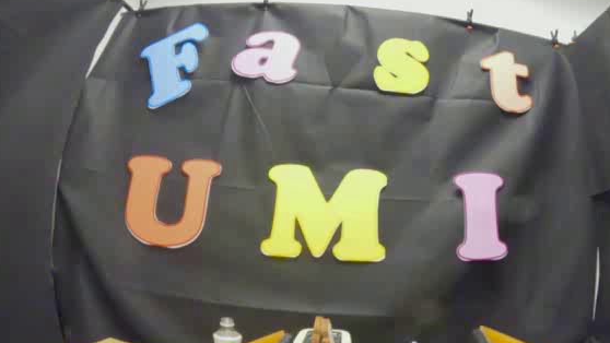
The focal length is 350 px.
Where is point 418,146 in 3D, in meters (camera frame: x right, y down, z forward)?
(0.333, -0.087, 1.011)

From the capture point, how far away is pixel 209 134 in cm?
104.9

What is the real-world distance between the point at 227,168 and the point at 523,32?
1270 millimetres

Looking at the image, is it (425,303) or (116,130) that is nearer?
(425,303)

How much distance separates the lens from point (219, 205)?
97.7 cm

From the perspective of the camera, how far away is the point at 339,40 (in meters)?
1.13

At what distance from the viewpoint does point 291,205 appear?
38.37 inches

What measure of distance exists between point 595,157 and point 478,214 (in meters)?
0.48

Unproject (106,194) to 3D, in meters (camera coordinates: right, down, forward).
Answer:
(-0.652, 0.071, 1.003)

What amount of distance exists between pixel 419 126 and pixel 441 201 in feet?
0.91

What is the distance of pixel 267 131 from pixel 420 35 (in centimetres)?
67.1

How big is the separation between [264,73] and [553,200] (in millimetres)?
1032

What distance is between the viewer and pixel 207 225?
0.96 m

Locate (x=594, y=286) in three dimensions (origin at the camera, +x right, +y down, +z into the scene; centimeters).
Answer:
(86.0, 40.4, 74.6)

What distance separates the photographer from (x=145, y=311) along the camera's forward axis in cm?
87.4

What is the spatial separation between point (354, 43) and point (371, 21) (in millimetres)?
149

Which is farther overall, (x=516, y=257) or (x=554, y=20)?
(x=554, y=20)

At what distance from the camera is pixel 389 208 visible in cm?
95.6

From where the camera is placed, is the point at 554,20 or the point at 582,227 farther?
the point at 554,20

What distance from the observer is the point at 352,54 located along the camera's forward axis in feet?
3.64

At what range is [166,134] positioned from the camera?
1.06 m
